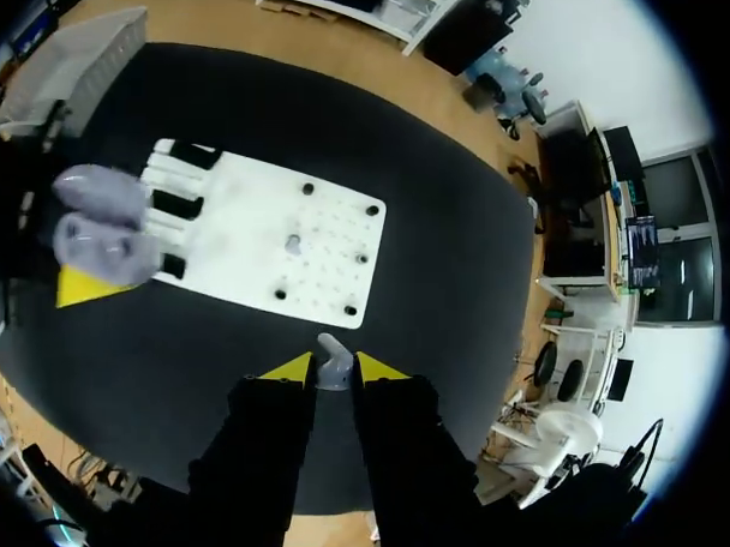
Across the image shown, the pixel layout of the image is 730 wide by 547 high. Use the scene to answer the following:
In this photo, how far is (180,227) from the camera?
21.4 cm

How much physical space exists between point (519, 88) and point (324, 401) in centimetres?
236.7

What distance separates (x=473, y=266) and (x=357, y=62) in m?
1.507

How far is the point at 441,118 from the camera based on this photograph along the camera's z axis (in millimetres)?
1380

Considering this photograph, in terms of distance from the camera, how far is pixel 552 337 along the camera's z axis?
1879 millimetres

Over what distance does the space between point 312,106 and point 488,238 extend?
1.135ft

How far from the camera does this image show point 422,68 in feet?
4.474

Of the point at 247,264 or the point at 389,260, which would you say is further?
the point at 389,260

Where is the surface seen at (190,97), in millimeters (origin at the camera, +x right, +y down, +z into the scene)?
(-222, -229, 210)

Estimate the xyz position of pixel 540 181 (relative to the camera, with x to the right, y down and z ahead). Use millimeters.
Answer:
(1686, -838, 1868)

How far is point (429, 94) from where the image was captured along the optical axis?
136.2 centimetres

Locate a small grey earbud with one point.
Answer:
[331, 353]

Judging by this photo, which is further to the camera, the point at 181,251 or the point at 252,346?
the point at 252,346

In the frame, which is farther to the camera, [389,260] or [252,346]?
[389,260]

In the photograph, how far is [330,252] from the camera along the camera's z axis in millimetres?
283

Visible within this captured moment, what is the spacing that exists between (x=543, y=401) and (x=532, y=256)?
6.200 ft

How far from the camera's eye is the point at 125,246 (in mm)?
60

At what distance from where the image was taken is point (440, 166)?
0.362m
